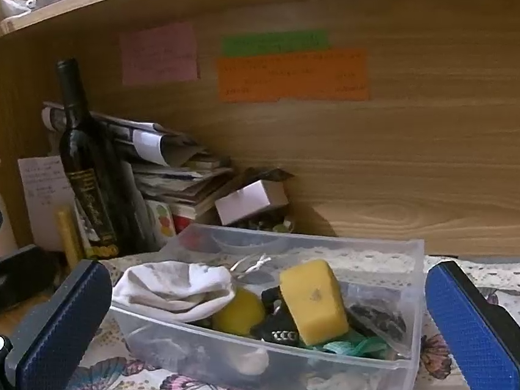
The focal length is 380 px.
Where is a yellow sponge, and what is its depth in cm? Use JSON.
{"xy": [313, 299], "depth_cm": 25.0}
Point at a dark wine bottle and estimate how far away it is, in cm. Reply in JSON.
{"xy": [88, 158], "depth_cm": 40.8}
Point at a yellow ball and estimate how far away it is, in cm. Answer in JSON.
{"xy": [238, 312], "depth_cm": 31.4}
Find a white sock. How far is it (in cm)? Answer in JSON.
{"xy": [172, 284], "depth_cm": 29.6}
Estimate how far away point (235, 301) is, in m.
0.32
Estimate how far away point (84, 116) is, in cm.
41.2
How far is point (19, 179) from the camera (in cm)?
46.1
